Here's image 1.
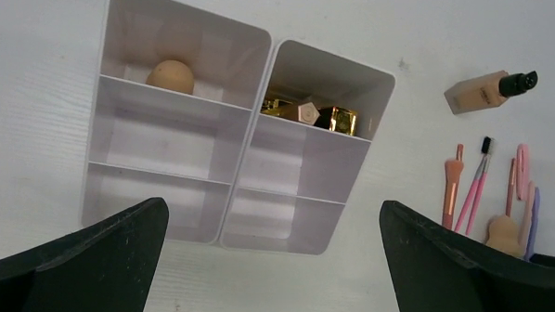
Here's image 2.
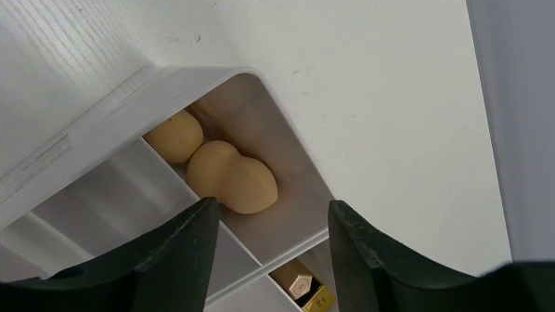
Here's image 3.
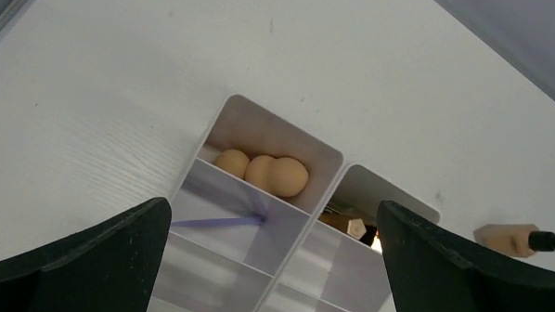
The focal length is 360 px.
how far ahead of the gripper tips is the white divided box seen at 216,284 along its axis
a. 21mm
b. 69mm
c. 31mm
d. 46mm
d. 46mm
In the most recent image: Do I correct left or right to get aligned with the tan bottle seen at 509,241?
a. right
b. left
a. right
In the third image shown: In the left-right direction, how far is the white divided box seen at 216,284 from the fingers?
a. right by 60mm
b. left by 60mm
b. left by 60mm
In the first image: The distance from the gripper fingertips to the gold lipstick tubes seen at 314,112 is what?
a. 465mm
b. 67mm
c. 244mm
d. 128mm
d. 128mm
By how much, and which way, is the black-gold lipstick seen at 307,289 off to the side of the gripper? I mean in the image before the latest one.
Right by 18mm
